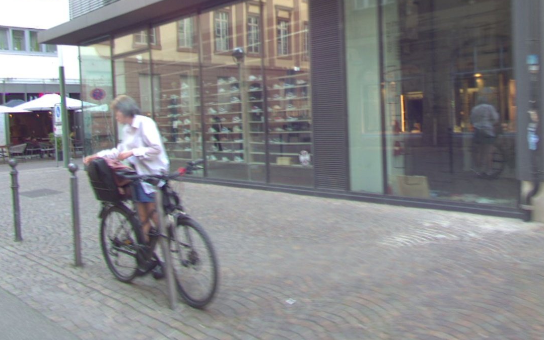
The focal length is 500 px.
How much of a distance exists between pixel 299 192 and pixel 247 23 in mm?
3300

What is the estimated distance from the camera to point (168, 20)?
1252cm

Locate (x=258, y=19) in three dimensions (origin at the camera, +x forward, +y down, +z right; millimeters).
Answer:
(10175, -3003, -271)

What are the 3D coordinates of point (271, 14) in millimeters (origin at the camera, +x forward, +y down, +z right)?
(9731, -2977, 2)

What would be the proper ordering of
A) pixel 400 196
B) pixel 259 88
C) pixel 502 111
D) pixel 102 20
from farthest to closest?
pixel 102 20
pixel 502 111
pixel 259 88
pixel 400 196

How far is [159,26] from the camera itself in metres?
12.5

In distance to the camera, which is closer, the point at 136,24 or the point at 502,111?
the point at 502,111

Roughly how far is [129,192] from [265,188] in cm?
522

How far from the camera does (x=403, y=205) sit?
7330 millimetres

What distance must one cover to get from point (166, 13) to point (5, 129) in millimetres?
16622

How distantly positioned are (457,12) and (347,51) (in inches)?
192

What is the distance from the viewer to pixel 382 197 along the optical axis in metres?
7.61

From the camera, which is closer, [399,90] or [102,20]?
[399,90]

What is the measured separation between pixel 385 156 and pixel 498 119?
4.85 m

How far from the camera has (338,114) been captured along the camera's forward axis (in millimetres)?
8067

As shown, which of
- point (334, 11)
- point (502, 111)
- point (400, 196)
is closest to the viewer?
point (400, 196)

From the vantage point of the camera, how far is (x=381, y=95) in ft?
24.3

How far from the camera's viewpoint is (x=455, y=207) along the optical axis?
260 inches

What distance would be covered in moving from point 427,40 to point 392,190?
11656 mm

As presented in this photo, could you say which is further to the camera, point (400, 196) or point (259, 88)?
point (259, 88)

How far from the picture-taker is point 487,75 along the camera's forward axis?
11.0 m

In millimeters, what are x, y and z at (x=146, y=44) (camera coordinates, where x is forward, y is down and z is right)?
(12373, -3008, -3031)

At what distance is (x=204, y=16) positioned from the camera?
11132 mm
